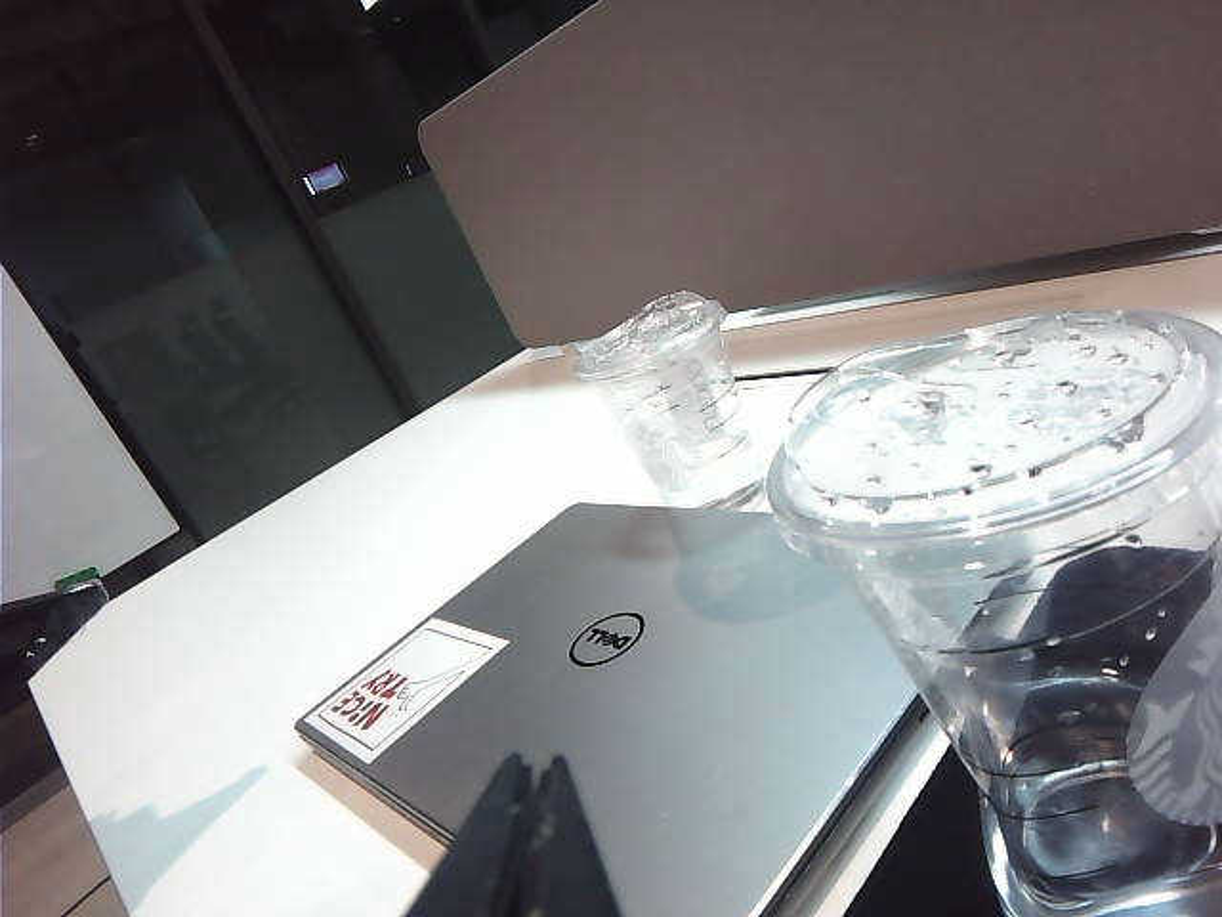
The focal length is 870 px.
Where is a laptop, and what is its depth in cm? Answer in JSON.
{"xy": [726, 671], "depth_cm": 35.8}
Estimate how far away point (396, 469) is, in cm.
103.4
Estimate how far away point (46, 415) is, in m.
2.47
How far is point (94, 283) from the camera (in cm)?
290.9
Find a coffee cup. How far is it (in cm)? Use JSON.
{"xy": [1032, 572], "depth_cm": 15.5}
